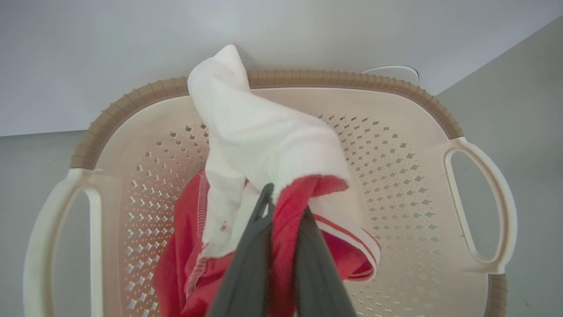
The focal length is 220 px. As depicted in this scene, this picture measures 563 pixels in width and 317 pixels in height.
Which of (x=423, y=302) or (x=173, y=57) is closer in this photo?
(x=173, y=57)

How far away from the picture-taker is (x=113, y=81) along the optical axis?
0.153 m

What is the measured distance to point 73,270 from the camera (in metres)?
0.243

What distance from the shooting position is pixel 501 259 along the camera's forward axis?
14.9cm

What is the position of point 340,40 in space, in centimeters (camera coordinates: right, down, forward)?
(4.1, -7.8, 14.7)

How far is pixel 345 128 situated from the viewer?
0.738 ft

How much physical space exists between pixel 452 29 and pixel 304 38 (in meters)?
0.109

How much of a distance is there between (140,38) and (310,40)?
4.09 inches

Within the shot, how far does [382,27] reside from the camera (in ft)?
0.460

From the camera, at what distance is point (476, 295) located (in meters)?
0.162

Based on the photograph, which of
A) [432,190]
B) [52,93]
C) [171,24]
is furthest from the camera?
[432,190]

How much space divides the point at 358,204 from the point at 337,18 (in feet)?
0.740

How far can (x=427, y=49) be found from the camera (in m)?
0.168

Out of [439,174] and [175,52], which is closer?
[175,52]

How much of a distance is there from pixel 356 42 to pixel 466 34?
3.41 inches

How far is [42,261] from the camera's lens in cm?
10.8

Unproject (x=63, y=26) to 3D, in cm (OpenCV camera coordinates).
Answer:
(-11.1, -6.6, 10.3)

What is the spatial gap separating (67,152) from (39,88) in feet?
0.574

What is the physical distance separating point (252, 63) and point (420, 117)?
14.4 centimetres

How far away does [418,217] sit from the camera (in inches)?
8.27

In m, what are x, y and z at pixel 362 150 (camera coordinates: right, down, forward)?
(0.093, -0.003, 0.244)

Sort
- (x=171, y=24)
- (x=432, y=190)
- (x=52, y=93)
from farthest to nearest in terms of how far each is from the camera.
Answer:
(x=432, y=190) > (x=52, y=93) > (x=171, y=24)
